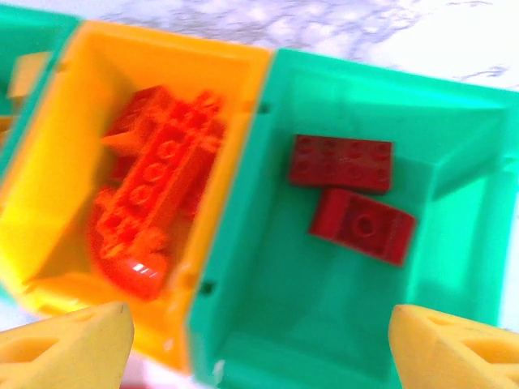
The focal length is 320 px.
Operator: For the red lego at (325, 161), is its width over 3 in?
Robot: No
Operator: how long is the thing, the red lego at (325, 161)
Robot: 2.5 in
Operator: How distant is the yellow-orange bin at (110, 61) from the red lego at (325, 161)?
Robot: 5.9 in
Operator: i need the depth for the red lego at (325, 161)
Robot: 8.1 in
